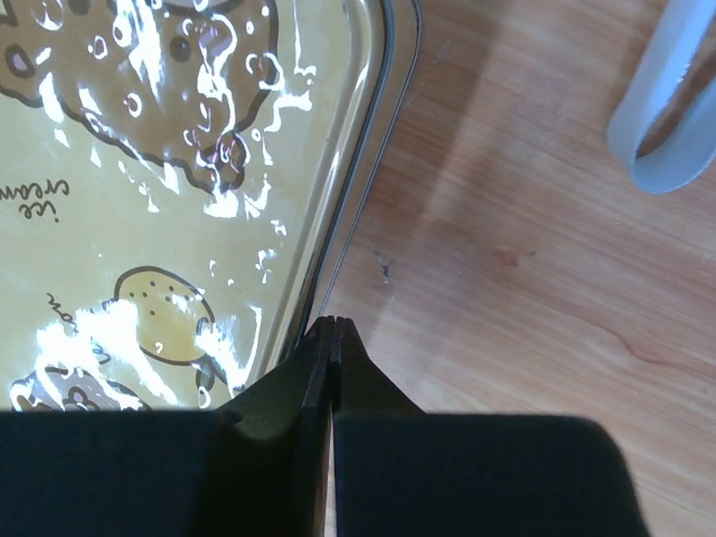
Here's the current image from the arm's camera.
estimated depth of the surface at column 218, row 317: 18.7cm
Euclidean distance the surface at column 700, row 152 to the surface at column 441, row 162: 7.0cm
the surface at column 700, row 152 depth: 12.8cm
